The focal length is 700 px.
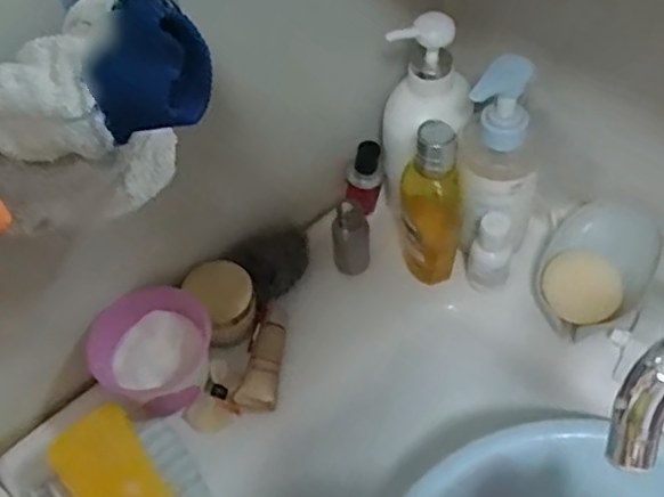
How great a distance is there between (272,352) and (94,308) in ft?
0.473

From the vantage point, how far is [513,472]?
1.740 feet

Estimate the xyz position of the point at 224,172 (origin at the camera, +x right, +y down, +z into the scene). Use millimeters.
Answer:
(-89, -62, 576)

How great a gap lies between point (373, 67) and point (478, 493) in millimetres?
359

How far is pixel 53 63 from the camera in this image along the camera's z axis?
0.308 m

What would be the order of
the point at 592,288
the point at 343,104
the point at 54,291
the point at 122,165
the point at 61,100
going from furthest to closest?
the point at 343,104
the point at 592,288
the point at 54,291
the point at 122,165
the point at 61,100

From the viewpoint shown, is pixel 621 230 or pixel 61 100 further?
pixel 621 230

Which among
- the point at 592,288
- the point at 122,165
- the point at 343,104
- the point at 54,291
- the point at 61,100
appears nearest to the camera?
the point at 61,100

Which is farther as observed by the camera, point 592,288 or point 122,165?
point 592,288

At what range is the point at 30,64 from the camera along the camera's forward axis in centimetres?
30.8

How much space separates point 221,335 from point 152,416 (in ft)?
0.268

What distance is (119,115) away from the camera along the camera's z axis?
0.313 meters

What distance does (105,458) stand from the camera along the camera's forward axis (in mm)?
498

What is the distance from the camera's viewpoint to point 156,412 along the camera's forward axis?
525 millimetres

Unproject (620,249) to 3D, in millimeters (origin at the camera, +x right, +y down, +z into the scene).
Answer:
(227, 0, 550)

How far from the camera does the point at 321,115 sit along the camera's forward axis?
1.991 ft

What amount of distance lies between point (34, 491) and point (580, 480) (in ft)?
1.335

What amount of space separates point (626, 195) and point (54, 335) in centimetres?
47.1

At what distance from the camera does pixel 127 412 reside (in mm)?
509

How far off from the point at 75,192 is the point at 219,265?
0.223m

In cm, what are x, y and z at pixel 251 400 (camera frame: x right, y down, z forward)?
(-6.3, 11.9, 54.8)

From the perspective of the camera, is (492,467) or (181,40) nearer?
(181,40)

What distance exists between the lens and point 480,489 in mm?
527
